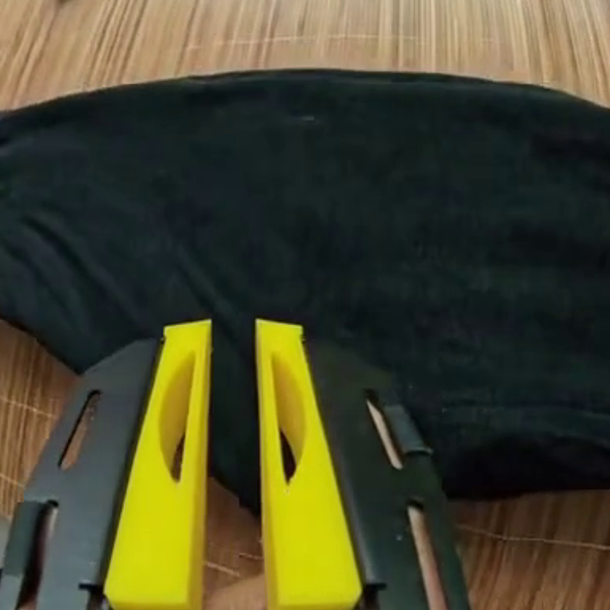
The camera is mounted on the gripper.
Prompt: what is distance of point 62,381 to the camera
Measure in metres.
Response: Point 62,381 sits 0.34 metres from the camera.

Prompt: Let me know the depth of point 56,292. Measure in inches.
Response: From where the picture was taken, point 56,292 is about 12 inches away.

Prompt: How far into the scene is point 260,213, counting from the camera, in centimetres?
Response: The depth of point 260,213 is 29 centimetres.

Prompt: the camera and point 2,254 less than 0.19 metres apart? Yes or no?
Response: No.

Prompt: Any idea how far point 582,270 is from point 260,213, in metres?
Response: Taking depth into account, point 582,270 and point 260,213 are 0.20 metres apart.

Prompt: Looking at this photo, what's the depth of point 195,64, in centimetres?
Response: The camera sees point 195,64 at a depth of 37 centimetres.

